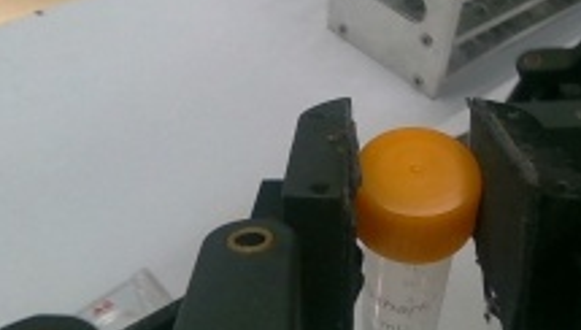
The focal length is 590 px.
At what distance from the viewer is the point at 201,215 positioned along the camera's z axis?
0.963 ft

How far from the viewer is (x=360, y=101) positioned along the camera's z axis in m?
0.356

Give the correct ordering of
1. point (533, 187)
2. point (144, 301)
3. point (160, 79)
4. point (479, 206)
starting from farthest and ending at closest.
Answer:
point (160, 79) > point (144, 301) > point (479, 206) > point (533, 187)

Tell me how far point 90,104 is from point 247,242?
29.8 centimetres

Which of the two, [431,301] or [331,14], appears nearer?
[431,301]

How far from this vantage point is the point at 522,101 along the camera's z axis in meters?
0.171

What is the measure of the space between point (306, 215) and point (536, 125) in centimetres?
4.4

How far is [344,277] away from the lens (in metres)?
0.082

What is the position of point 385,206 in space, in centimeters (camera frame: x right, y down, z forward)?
(1.5, 0.6, 9.0)

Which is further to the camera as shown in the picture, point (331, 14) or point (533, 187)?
point (331, 14)

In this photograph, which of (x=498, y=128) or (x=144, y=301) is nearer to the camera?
(x=498, y=128)

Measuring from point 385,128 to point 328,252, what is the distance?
0.265 metres

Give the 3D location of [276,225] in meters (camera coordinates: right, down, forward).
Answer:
(-0.002, 0.008, 0.077)

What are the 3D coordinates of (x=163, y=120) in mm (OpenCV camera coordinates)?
(-71, -26, 341)

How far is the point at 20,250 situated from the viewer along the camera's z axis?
27.9 centimetres

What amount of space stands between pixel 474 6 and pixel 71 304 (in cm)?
26.6

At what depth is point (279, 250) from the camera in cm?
7.2

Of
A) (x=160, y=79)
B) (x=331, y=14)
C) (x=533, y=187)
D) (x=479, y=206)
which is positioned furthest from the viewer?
(x=331, y=14)

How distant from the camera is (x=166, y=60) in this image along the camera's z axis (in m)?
0.381

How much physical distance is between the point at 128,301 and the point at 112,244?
3.4 cm

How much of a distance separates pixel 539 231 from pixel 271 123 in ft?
0.895

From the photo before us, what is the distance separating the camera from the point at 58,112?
1.132ft

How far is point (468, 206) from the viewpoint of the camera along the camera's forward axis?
92 millimetres
